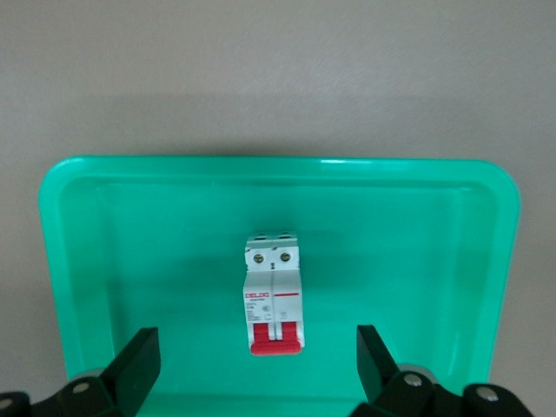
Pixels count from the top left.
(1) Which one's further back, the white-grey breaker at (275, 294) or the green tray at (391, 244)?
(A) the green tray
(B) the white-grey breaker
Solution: (A) the green tray
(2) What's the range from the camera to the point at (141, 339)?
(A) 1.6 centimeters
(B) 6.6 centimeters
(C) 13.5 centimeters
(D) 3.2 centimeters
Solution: (C) 13.5 centimeters
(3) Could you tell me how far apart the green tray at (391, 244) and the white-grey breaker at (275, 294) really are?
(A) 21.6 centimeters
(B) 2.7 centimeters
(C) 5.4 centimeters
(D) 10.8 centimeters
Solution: (D) 10.8 centimeters
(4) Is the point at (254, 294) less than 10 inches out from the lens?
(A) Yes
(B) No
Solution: (A) Yes
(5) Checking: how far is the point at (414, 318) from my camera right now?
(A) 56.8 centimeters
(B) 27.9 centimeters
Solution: (B) 27.9 centimeters
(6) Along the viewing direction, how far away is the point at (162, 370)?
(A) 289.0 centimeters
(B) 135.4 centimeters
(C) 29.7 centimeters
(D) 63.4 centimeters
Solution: (C) 29.7 centimeters
